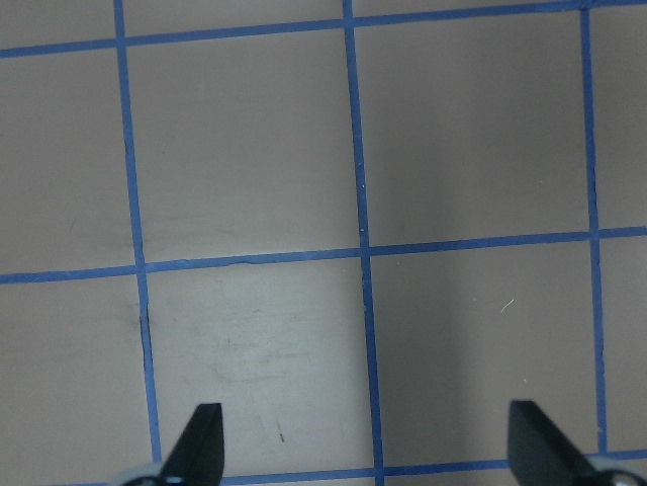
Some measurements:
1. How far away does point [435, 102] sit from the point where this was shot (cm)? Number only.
48.6
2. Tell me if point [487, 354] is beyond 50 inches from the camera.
no
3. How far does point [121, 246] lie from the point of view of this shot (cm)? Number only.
49.8
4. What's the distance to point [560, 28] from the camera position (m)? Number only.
0.480
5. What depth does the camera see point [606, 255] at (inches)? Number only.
19.3
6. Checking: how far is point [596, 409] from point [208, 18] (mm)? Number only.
580
